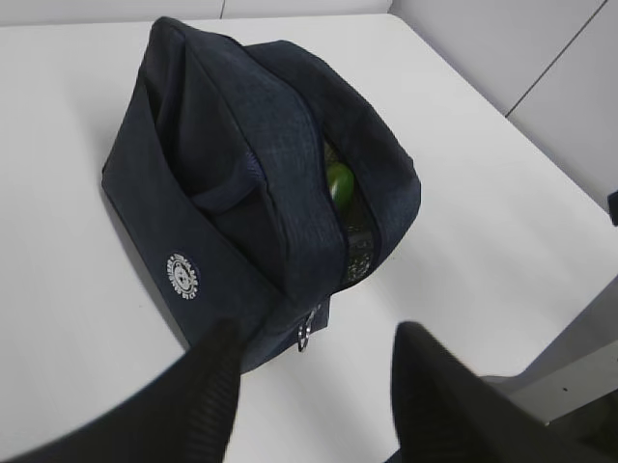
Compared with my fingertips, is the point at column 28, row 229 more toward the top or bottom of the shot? Top.
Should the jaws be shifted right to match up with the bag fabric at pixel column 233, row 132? No.
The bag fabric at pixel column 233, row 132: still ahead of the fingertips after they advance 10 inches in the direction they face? No.
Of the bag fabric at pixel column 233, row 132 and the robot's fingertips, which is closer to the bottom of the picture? The robot's fingertips.
